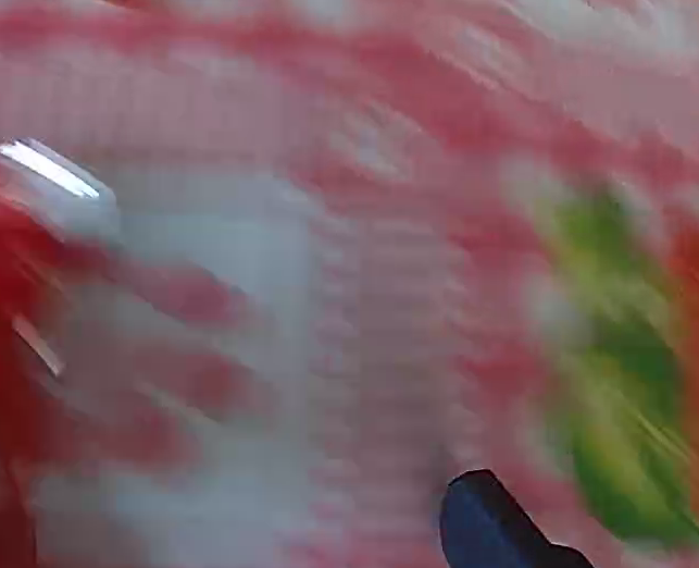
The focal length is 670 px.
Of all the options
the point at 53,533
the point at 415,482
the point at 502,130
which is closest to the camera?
the point at 53,533

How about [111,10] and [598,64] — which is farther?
[598,64]

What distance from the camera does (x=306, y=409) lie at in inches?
4.68

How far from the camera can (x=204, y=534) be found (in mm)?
108

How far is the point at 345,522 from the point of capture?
11.5 cm

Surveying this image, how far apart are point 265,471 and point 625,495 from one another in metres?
0.079

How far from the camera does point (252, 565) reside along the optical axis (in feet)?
0.356

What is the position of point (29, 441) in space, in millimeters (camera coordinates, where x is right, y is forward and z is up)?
(-54, 103, -27)

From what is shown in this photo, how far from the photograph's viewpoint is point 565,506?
12.8 centimetres

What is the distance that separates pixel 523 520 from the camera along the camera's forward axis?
9.9 centimetres

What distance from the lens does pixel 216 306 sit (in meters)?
0.120

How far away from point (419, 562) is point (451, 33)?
117mm

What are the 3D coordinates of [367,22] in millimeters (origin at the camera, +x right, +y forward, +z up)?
(7, 149, 60)

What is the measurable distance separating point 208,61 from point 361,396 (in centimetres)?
7.5

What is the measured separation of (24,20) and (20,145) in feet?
0.107

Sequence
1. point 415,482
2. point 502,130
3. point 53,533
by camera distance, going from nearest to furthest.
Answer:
1. point 53,533
2. point 415,482
3. point 502,130

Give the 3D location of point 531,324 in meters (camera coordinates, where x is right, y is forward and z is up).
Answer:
(0.038, 0.137, -0.008)

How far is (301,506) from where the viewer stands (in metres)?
0.114

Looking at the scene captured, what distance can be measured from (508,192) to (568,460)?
0.058 meters

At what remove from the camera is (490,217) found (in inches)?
5.57

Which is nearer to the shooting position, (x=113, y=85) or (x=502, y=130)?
(x=113, y=85)

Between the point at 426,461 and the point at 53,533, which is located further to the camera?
the point at 426,461
